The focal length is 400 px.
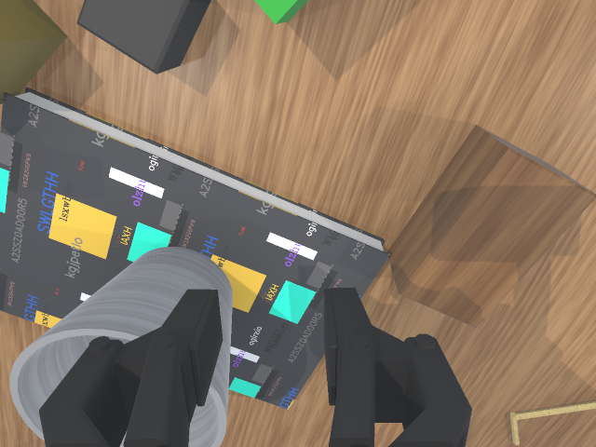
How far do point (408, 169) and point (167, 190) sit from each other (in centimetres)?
11.9

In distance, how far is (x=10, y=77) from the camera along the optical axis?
173 millimetres

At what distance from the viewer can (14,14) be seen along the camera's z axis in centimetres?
15.9

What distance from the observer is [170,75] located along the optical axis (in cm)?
18.7

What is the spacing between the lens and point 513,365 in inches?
10.14

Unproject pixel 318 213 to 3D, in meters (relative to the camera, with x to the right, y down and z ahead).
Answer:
(0.011, -0.005, 0.214)

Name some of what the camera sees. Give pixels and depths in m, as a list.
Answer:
- cube [145, 28]: 0.148 m
- block [483, 227]: 0.171 m
- cup [129, 318]: 0.145 m
- book [163, 196]: 0.198 m
- hex key [545, 413]: 0.271 m

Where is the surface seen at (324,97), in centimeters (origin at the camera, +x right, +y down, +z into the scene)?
(1.2, -5.9, 18.8)

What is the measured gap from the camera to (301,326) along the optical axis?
0.758 feet

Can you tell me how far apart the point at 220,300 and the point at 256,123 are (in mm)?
87

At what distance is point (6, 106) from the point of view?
181 millimetres

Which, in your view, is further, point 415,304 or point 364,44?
point 415,304

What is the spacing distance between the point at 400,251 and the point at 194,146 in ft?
0.386

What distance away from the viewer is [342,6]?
0.170m

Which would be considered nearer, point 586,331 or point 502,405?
point 586,331

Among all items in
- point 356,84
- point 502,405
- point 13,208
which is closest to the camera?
point 356,84

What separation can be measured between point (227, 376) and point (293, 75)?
0.135 metres

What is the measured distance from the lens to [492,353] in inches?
10.00
